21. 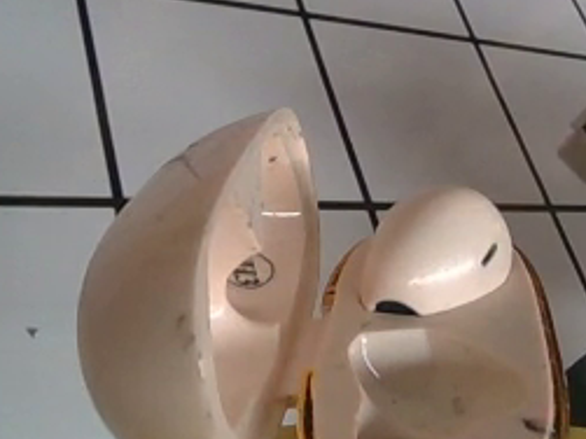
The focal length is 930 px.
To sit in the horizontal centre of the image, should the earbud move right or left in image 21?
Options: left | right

left

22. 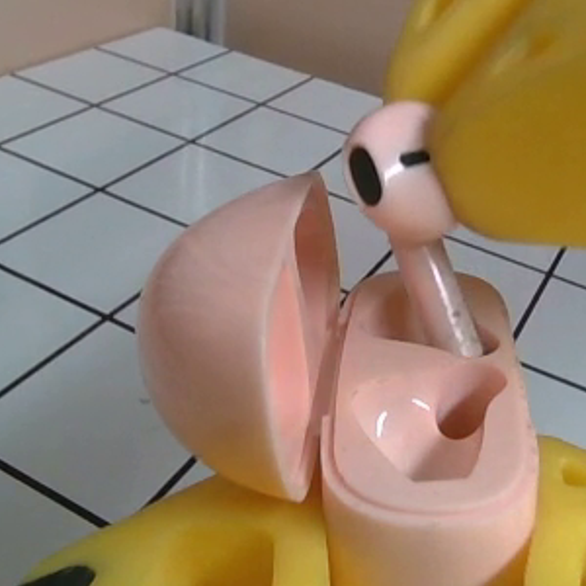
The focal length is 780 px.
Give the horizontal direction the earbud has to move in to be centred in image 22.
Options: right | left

left

